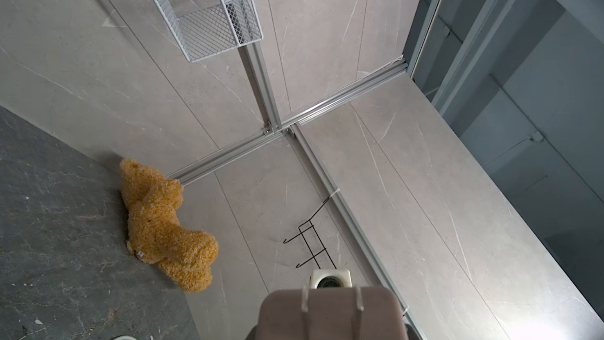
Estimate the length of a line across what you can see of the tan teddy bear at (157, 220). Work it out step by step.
True size ≈ 31.5 cm
Endpoints: (120, 162), (200, 289)
Apparent size = √((200 − 120)² + (289 − 162)²) = 150 px
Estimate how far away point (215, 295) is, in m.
0.753
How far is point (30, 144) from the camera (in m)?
0.448
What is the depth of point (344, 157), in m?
0.884
